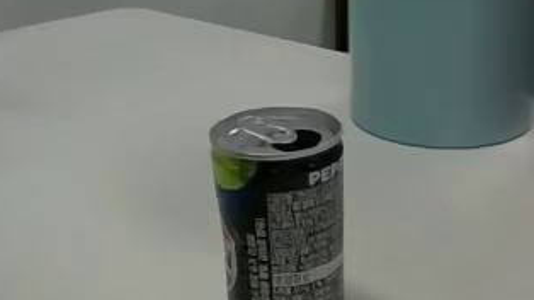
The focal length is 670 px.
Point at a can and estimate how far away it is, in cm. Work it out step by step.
Position in the image: (278, 188)
Edge pixels: (225, 244), (342, 235)
Apparent span = √((342 − 225)² + (244 − 235)²) = 117 px
Actual span ≈ 4.7 cm
Distance = focal length × actual span / apparent span = 670 × 4.7 / 117 = 26.9 cm
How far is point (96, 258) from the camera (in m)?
0.38
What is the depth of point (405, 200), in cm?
42.9
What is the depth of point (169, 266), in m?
0.37
